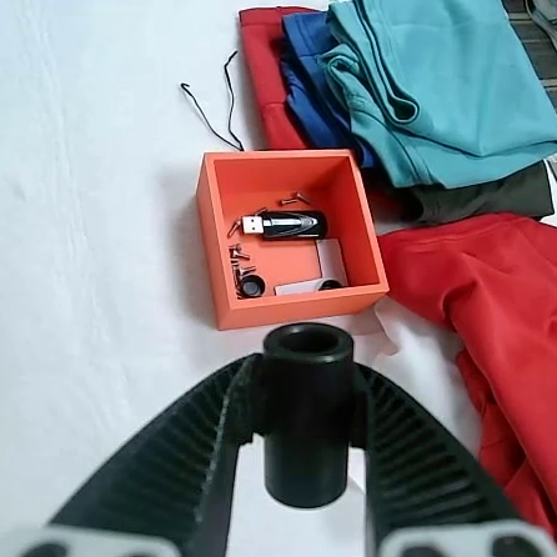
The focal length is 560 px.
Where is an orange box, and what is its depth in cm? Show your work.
Pixel: (240, 182)
Endpoints: (204, 243), (371, 220)
Apparent span = sqrt((371 - 204)**2 + (243 - 220)**2) = 169 px
True span ~ 10.7 cm
Distance from the camera = focal length * true span / apparent span = 560 * 10.7 / 169 = 35.5 cm
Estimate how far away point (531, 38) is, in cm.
161.6
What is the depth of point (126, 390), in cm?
33.0
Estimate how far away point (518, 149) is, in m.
0.42
